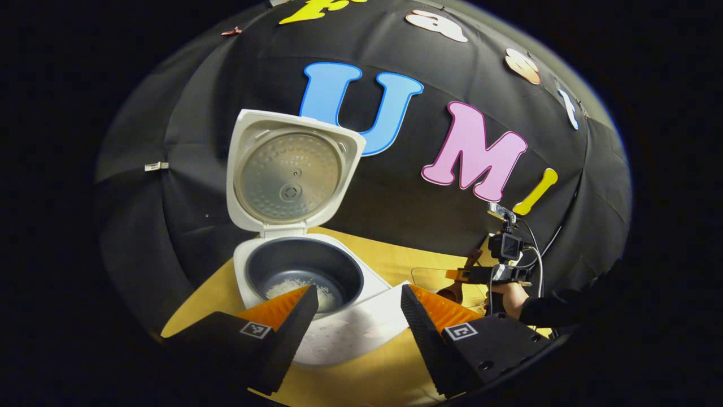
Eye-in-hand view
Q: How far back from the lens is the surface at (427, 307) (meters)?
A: 0.100 meters.
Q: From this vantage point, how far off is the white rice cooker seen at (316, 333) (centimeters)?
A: 14.0 centimeters.
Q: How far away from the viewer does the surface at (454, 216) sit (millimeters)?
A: 606 millimeters.
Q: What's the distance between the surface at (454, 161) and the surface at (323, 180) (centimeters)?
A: 39.5 centimeters.
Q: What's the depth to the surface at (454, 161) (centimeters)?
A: 48.3 centimeters.
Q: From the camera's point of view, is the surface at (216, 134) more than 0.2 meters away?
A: Yes.
